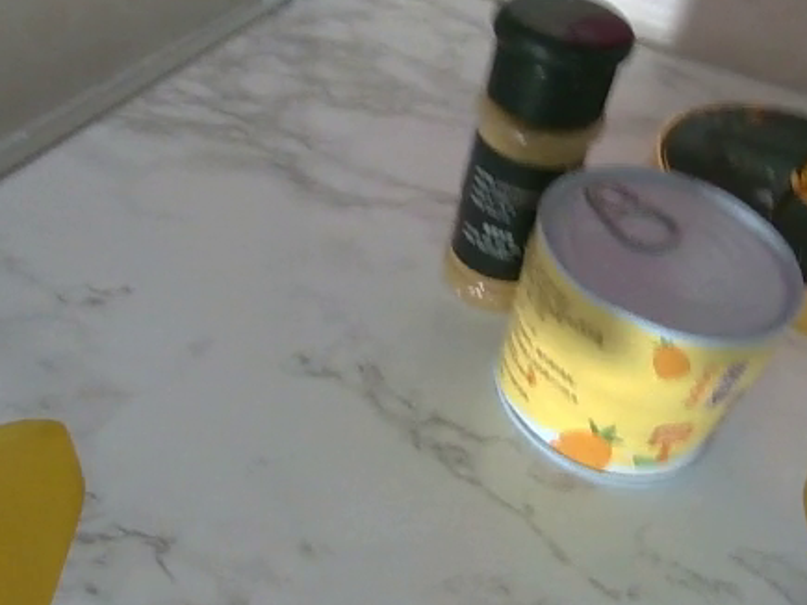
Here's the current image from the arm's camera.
Lateral shift needed to align the end effector with the round yellow-labelled can located at (657,290)? A rough figure will do.
2 inches to the right
What is the projected distance from the fingertips to the round yellow-labelled can located at (657,290) along the approach direction? A rough figure will do.
Around 4 inches
